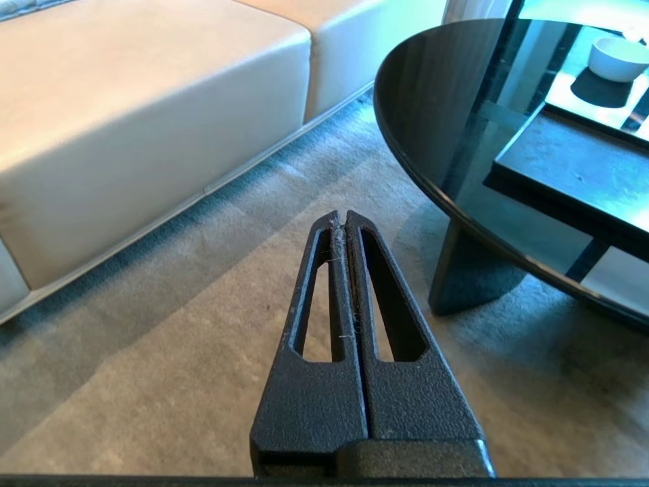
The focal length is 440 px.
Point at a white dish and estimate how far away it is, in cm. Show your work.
Pixel: (621, 58)
Edges: (591, 51), (645, 68)
Apparent span = sqrt((645 - 591)^2 + (68 - 51)^2) = 57 px
True span ≈ 10.5 cm
Distance = focal length * true span / apparent span = 440 * 10.5 / 57 = 81.1 cm
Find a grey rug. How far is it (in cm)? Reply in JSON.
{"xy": [107, 386], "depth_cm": 84.2}
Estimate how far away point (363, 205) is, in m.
1.26
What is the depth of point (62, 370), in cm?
85.9
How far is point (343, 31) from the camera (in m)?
1.14
